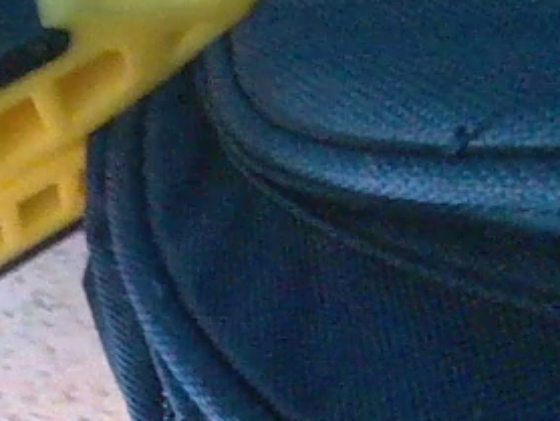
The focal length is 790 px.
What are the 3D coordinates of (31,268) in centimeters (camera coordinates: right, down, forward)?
(-7.7, 1.8, 23.7)

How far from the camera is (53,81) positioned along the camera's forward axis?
0.10 m

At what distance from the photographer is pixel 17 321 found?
23.4 centimetres

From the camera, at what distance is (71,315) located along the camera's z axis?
0.744ft

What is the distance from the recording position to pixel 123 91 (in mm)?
108

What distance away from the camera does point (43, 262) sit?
23.5 cm

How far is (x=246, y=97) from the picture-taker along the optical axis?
10.8 cm

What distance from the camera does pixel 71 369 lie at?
0.22 m

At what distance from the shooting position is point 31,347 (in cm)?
23.0

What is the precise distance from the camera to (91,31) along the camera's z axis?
0.313 feet
